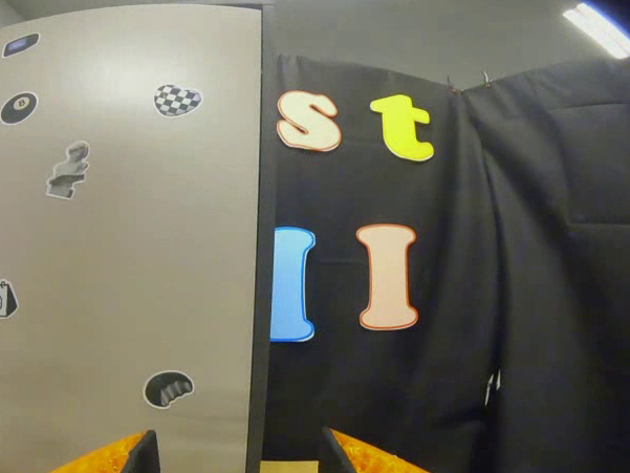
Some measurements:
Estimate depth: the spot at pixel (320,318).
789mm
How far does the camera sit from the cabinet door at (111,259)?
214mm
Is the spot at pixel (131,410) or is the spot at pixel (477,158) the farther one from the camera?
The spot at pixel (477,158)
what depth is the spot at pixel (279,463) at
590mm
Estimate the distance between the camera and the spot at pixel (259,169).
274mm
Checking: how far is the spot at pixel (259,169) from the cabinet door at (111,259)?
143mm
